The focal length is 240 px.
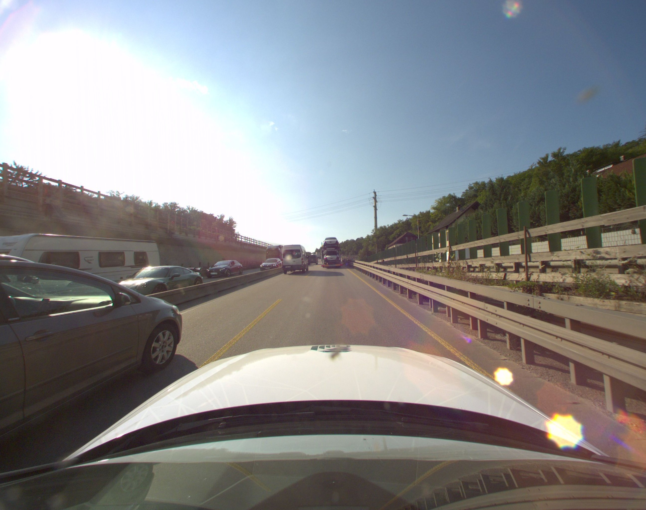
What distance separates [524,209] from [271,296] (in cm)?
799

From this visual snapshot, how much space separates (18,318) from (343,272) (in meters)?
19.8

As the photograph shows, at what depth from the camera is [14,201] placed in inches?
462

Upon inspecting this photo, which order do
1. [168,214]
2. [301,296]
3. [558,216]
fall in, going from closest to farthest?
[558,216] → [301,296] → [168,214]

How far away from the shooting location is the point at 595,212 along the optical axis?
12.6 feet

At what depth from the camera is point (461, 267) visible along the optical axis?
6611mm

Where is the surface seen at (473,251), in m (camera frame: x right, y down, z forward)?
(4.31, -0.05, 7.14)

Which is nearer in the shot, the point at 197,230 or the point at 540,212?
the point at 540,212

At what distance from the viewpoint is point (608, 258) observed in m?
3.52

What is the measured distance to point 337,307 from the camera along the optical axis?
23.2 ft

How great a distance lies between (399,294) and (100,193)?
782 inches

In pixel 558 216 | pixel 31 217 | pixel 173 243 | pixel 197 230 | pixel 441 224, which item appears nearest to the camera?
pixel 558 216

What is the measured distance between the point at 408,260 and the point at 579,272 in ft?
33.8

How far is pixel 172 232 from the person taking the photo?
77.6 ft

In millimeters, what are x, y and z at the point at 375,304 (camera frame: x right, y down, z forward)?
(1481, 1536, 7372)

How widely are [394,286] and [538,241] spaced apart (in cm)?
1061

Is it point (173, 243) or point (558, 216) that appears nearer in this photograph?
point (558, 216)

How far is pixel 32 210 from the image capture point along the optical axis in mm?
12416

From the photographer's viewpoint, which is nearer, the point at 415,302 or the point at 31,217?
the point at 415,302

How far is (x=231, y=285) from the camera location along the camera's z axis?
12.4 meters

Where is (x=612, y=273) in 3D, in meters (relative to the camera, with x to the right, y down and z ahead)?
(3.75, 0.25, 3.18)

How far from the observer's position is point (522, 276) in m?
4.64

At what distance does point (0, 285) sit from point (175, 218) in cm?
2526
